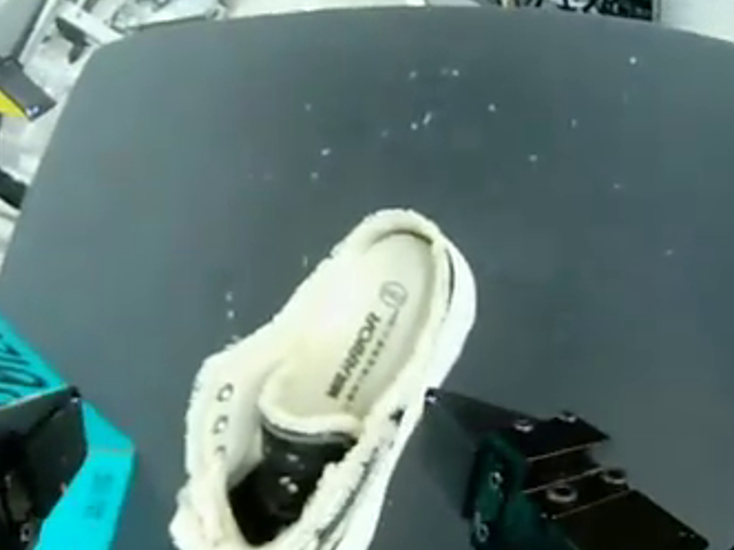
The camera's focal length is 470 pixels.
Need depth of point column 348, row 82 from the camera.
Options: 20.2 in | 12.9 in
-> 12.9 in
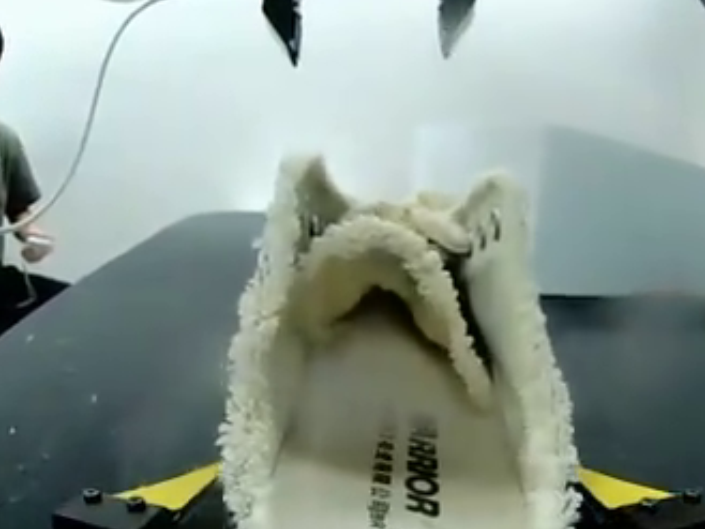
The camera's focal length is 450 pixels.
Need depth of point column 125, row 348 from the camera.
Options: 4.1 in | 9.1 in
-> 9.1 in
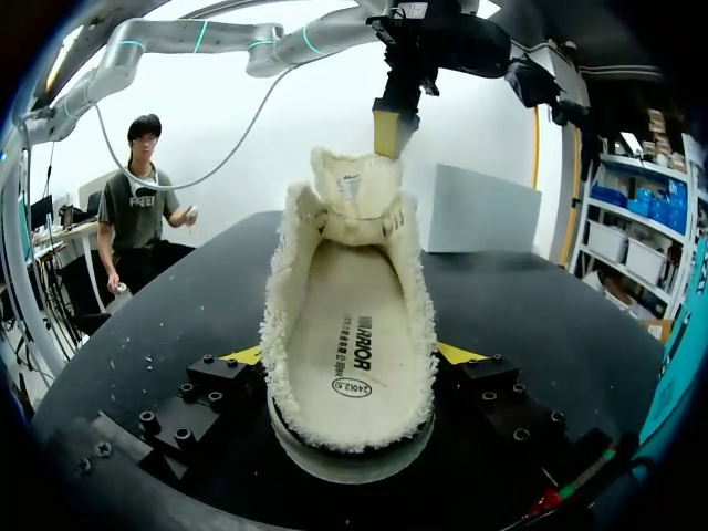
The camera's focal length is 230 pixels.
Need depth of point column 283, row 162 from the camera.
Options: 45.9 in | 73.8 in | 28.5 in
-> 45.9 in
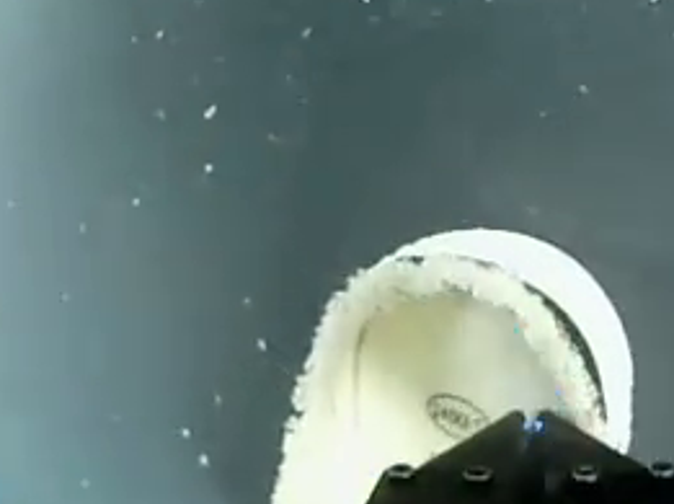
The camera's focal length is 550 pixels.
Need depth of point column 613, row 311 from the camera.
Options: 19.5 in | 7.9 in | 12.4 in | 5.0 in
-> 5.0 in
